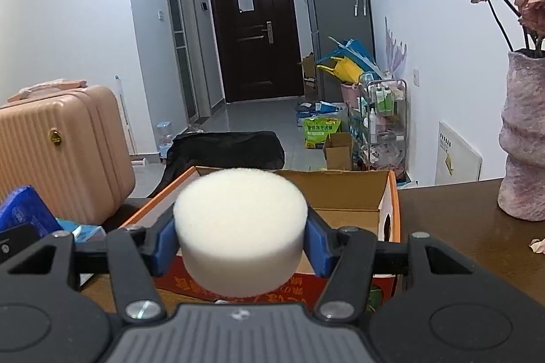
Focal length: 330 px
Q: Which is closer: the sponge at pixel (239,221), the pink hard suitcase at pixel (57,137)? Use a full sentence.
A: Between the pink hard suitcase at pixel (57,137) and the sponge at pixel (239,221), the nearer to the camera turns out to be the sponge.
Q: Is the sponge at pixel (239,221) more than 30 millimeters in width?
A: Yep.
